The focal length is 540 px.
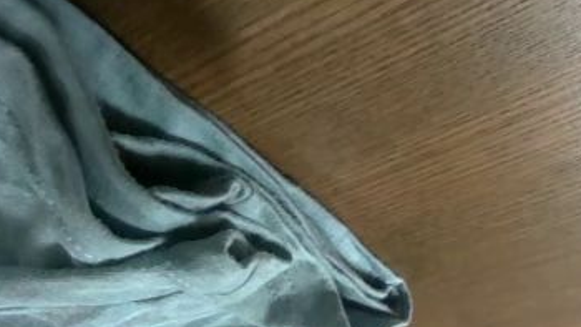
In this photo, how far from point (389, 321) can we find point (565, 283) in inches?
2.78

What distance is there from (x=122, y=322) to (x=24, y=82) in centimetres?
8.9

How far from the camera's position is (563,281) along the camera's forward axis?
18.6cm

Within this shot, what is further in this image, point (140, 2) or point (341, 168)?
point (341, 168)

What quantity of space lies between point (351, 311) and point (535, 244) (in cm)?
6.4

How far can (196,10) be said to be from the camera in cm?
10.3

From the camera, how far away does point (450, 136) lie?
0.419 ft

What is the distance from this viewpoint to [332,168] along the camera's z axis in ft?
0.452

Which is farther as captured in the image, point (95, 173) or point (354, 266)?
point (354, 266)

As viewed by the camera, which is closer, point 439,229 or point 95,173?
point 95,173

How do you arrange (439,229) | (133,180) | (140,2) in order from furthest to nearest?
(439,229) > (133,180) > (140,2)

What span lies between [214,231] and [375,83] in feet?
0.180

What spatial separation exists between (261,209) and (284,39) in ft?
0.155

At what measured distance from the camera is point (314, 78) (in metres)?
0.115

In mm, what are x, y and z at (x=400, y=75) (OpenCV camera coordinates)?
(24, -19, 113)

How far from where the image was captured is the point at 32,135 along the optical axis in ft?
0.370

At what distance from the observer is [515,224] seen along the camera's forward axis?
0.157 metres

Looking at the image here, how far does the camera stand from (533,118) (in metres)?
0.122

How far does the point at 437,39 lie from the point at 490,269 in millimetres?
104

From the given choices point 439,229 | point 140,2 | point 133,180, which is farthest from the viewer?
point 439,229

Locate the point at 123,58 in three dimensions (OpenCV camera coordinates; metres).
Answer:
(-0.032, -0.020, 0.109)

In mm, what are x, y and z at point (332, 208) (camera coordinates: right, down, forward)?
(12, 13, 151)

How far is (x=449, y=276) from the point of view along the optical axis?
0.597 ft
